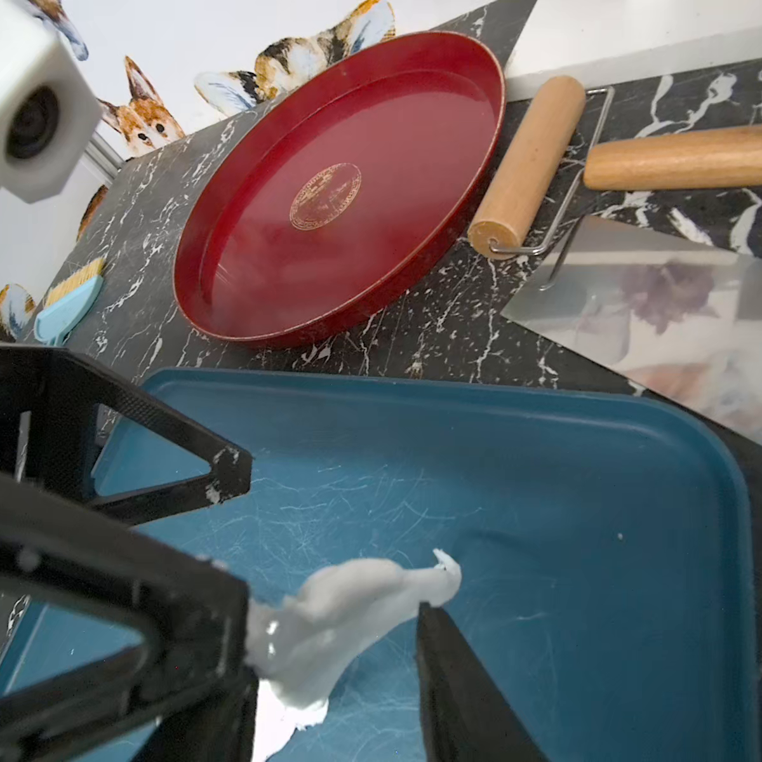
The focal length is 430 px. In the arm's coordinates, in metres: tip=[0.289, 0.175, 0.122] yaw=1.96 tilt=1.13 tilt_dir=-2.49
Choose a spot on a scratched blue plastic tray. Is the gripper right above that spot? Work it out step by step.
Scratched blue plastic tray: pixel (580, 496)
Where the gripper would land: (463, 659)
Error right in the picture ≈ 0.057 m
Error up in the picture ≈ 0.051 m
Picture right, in the arm's axes = (cos(yaw), sin(yaw)) = (cos(1.96), sin(1.96)) = (-0.379, 0.925)
Picture up, in the arm's axes = (-sin(yaw), cos(yaw)) = (-0.925, -0.379)
Move = error right · picture right + error up · picture up = 0.057 · (-0.379, 0.925) + 0.051 · (-0.925, -0.379) = (-0.069, 0.033) m
Target = tip + move = (0.289, 0.175) + (-0.069, 0.033) = (0.220, 0.208) m
Distance to move = √((-0.069)² + 0.033²) = 0.076 m
Lined up (within 0.02 m)? 0.076 ≥ 0.02, so no
